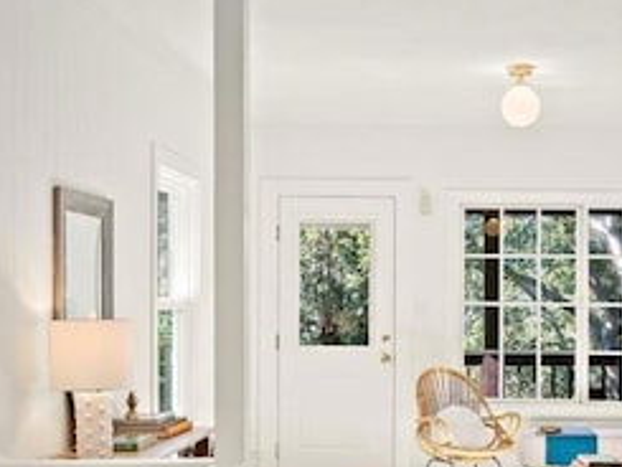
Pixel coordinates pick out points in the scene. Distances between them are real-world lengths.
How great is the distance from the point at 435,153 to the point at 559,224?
3.27 ft

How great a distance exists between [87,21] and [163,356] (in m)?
1.96

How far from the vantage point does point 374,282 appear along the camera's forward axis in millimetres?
7310

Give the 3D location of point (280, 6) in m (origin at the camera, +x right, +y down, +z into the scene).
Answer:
(-0.11, -0.93, 4.56)

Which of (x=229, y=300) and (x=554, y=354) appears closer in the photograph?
(x=229, y=300)

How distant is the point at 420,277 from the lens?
7257 mm

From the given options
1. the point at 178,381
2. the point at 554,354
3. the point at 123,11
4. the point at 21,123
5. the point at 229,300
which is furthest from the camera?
the point at 554,354

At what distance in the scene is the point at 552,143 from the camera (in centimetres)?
721

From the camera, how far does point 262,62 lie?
559cm

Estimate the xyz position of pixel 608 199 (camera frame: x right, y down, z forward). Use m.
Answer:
(2.06, -0.25, 7.17)

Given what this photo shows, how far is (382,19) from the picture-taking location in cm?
469

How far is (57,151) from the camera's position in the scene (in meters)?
4.22

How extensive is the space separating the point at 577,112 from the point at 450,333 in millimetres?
1722

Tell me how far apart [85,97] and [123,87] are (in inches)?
19.6

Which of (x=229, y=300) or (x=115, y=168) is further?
(x=115, y=168)

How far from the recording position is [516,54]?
5227 mm

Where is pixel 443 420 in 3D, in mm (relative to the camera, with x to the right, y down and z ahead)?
(834, 1182, 6579)

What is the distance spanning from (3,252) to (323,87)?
9.24ft

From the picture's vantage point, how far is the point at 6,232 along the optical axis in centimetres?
374

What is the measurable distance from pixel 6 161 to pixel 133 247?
1425 mm

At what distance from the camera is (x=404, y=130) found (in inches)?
289

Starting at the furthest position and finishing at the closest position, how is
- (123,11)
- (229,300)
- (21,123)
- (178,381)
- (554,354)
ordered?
(554,354)
(178,381)
(123,11)
(21,123)
(229,300)
